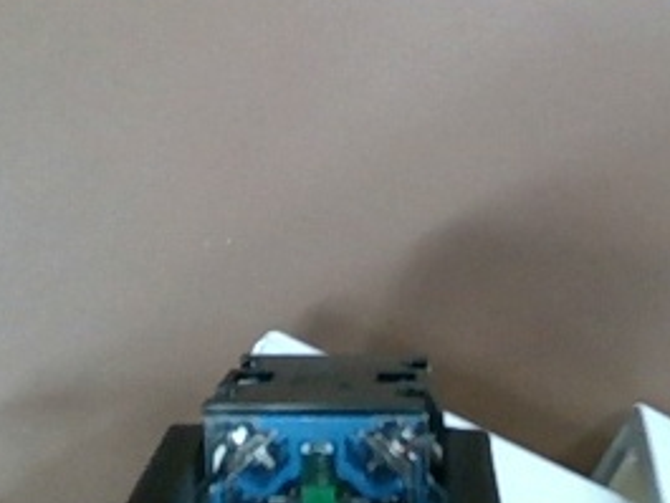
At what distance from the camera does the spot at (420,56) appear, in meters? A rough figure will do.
0.47 m.
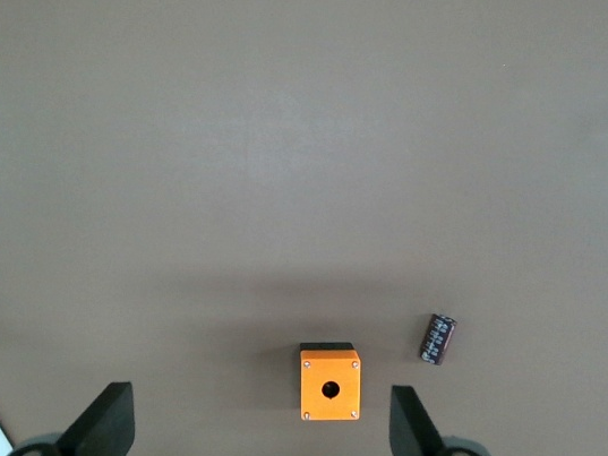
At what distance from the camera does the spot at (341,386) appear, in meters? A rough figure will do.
0.53 m.
